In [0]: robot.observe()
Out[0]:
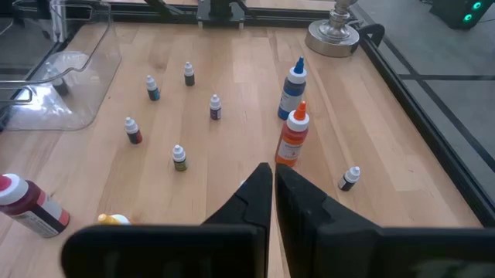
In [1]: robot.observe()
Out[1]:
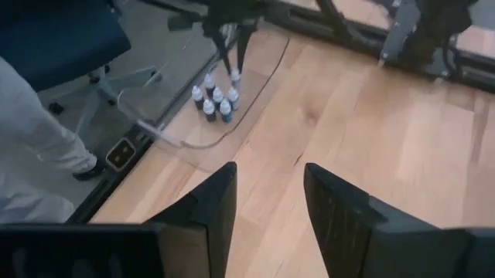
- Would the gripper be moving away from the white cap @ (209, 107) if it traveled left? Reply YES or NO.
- NO
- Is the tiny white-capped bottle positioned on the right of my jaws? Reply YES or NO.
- NO
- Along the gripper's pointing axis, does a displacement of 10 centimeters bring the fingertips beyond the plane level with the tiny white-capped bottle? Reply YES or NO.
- NO
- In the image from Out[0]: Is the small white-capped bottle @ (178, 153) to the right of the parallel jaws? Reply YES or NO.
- NO
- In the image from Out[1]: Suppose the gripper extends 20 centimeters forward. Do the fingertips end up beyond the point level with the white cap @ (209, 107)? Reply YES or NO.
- NO
